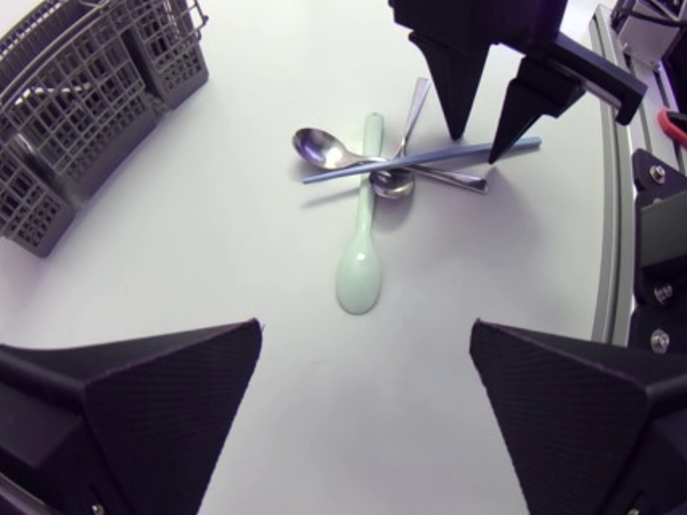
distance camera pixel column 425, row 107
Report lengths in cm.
25 cm.
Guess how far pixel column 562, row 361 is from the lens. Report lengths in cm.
6 cm.
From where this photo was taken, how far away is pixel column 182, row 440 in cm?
6 cm.
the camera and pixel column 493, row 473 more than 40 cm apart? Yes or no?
No.
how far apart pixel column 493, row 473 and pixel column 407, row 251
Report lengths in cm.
14 cm.
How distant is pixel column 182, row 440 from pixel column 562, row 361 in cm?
8 cm.
